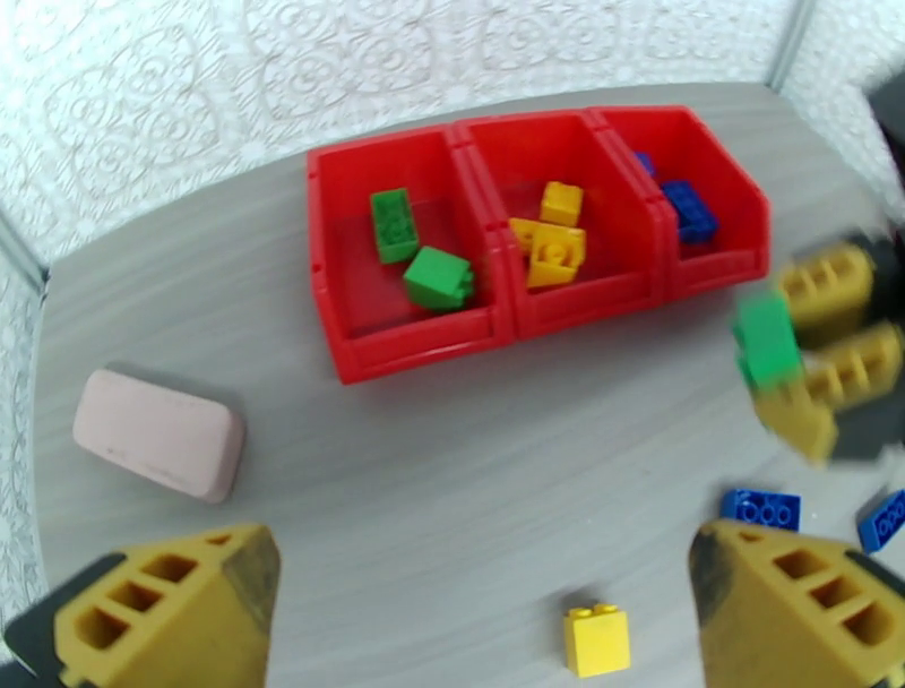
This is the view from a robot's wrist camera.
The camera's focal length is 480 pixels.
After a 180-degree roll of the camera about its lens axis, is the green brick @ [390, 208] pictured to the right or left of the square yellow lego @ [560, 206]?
right
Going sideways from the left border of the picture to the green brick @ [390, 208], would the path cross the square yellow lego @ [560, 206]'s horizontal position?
no
